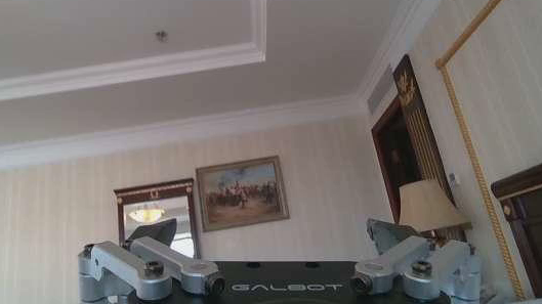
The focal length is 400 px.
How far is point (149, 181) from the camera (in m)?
3.785
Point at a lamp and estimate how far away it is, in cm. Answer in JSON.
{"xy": [427, 209], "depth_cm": 229.9}
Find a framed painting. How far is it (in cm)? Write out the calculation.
Location: (243, 192)
Endpoints: (200, 200), (283, 187)
Span in the image = sqrt((283 - 200)^2 + (200 - 187)^2) = 84 px
Actual span ≈ 77.6 cm
Distance = focal length * actual span / span in the image = 400 * 77.6 / 84 = 369.5 cm
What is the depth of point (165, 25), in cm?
268.5
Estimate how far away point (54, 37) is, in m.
2.618
